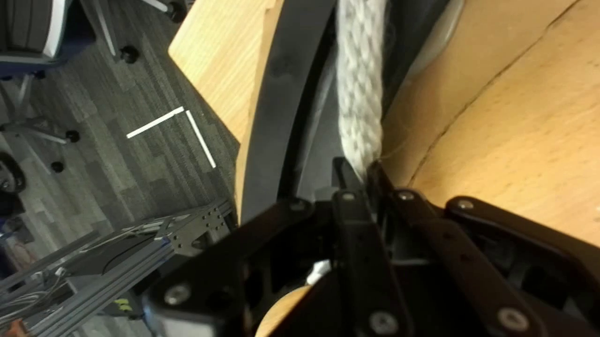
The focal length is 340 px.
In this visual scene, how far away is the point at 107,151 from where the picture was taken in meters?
1.761

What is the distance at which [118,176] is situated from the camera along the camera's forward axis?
178.2 cm

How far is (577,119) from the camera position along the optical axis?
18.0 centimetres

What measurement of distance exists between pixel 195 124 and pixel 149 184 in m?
0.484

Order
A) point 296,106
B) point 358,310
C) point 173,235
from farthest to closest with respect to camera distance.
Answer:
point 173,235 → point 296,106 → point 358,310

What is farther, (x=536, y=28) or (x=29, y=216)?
(x=29, y=216)

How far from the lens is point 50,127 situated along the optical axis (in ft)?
6.248

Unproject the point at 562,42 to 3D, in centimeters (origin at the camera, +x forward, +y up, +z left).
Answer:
(17.3, 6.4, -13.1)

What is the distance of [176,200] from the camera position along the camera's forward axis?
1626mm

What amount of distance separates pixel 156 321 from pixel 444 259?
0.227ft

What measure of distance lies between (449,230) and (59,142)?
2206 mm

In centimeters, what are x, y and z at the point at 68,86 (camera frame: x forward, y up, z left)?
(173.7, 42.4, 117.2)

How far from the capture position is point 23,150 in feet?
7.123

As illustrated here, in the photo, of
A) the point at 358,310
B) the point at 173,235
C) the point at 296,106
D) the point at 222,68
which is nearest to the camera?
the point at 358,310

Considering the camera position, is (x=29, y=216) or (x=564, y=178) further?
(x=29, y=216)

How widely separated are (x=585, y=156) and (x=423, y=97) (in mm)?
90

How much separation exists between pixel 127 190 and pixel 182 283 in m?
1.913

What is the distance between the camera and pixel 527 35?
7.05 inches

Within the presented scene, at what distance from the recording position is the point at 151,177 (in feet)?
5.453

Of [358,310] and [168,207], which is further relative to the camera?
[168,207]

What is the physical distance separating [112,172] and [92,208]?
39.4cm

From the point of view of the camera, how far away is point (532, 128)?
190 millimetres

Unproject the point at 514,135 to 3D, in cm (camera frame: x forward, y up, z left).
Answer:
(19.5, 1.9, -12.1)
